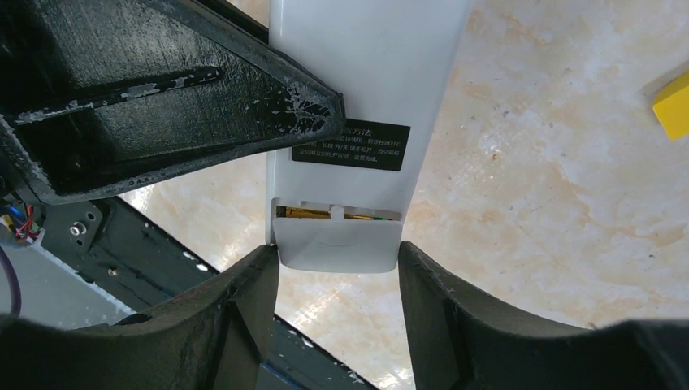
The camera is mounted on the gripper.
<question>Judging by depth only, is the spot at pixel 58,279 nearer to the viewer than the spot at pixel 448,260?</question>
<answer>no</answer>
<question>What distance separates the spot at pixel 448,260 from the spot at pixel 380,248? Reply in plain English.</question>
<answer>Measured in 3D, the distance from the spot at pixel 448,260 to the spot at pixel 380,248 is 156 millimetres.</answer>
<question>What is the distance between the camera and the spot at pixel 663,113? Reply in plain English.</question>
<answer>The spot at pixel 663,113 has a depth from the camera of 188 millimetres.</answer>
